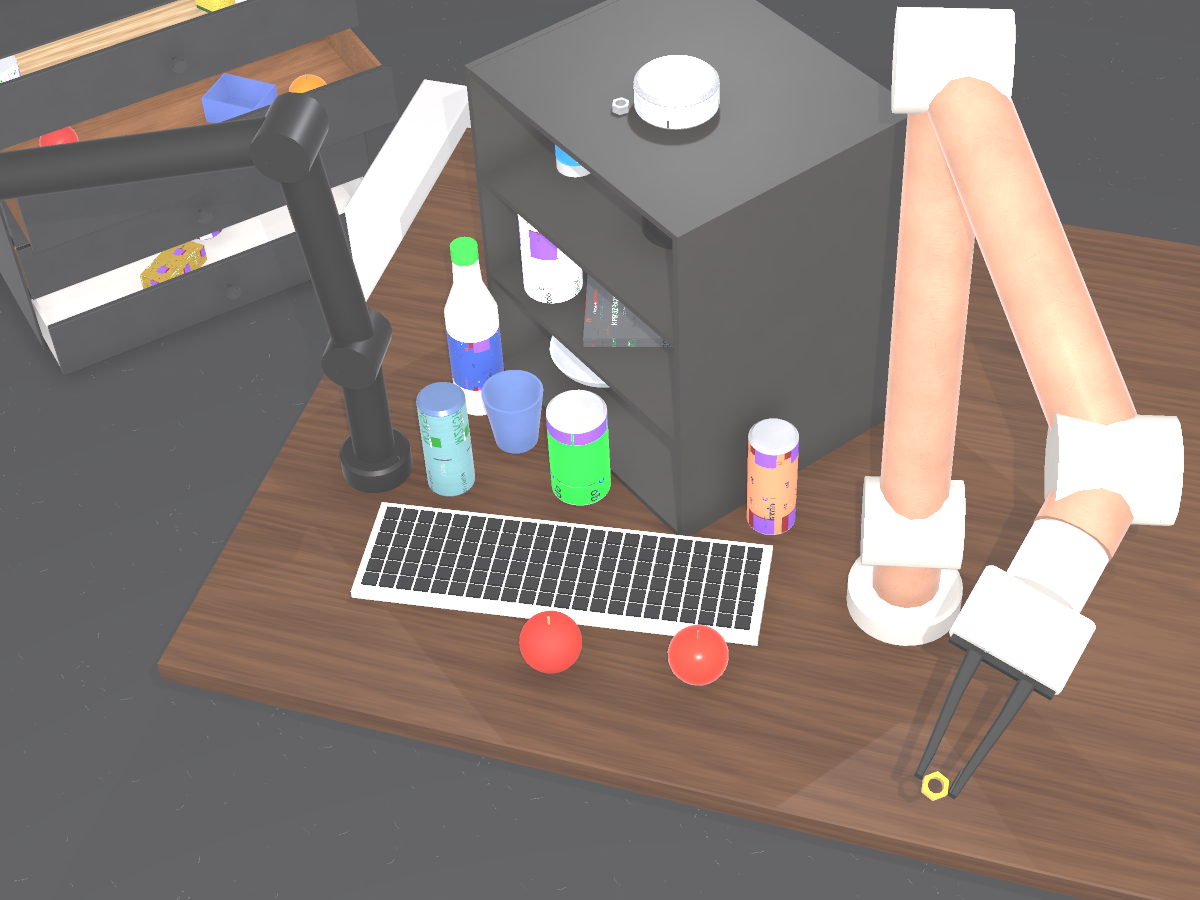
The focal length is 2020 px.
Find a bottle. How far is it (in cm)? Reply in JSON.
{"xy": [471, 326], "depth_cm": 223.1}
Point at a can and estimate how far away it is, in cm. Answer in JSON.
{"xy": [676, 92], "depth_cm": 197.5}
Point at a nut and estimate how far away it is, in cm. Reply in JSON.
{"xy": [620, 106], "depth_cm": 200.7}
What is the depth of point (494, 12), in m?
4.57
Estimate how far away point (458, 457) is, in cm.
219.9
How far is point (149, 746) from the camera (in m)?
3.19
